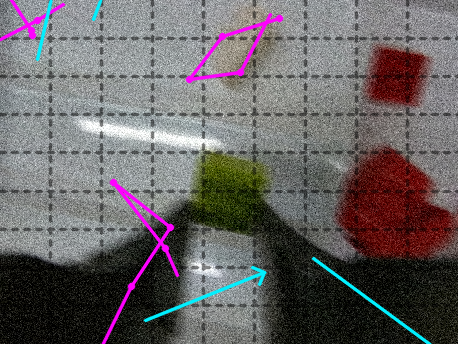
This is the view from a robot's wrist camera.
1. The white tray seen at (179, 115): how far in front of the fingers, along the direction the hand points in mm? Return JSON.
{"answer_mm": 83}
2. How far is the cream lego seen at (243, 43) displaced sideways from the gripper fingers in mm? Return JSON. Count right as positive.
{"right_mm": 10}
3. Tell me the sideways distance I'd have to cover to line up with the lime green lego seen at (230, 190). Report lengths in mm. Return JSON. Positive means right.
{"right_mm": 4}
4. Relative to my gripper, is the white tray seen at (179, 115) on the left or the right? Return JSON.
{"answer": "left"}
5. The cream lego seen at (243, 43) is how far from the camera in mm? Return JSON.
{"answer_mm": 169}
